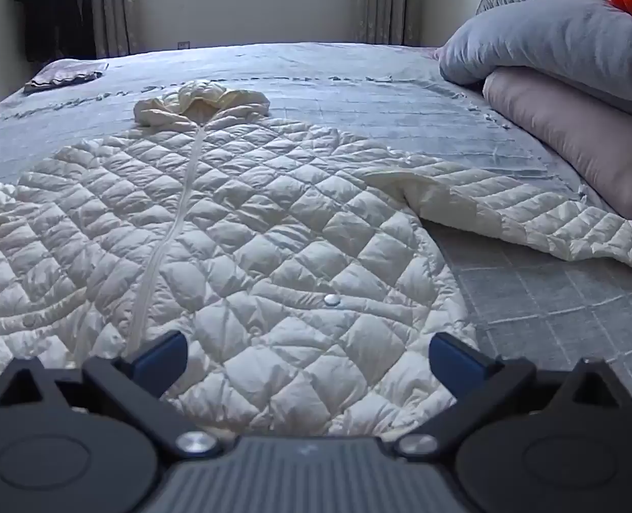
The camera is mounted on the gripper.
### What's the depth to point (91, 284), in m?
0.301 m

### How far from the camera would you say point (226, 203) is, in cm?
38.6 cm

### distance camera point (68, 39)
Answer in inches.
68.9 in

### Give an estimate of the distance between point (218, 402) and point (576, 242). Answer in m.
0.460 m

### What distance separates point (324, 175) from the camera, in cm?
44.6 cm

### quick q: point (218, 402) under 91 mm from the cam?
nope

